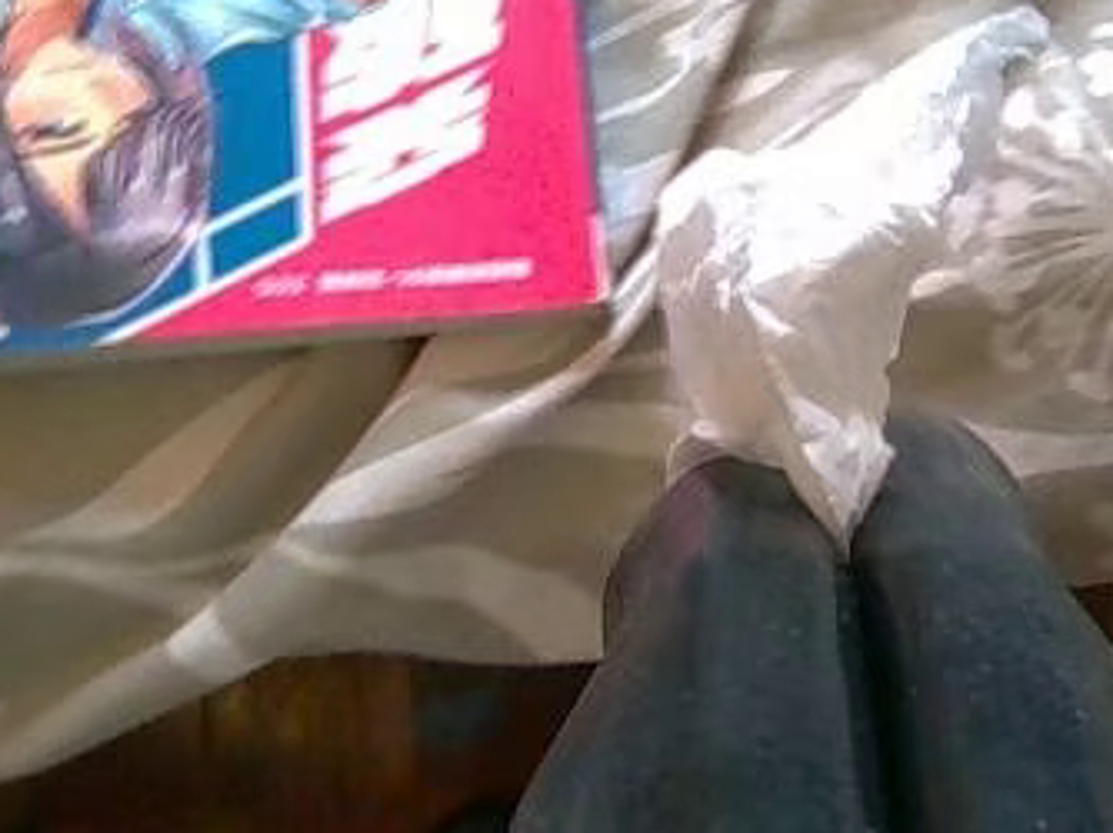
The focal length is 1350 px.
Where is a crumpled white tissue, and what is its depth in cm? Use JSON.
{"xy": [808, 288], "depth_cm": 8.6}
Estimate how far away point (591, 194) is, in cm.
24.1
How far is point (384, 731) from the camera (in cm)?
67.7
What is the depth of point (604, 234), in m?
0.24
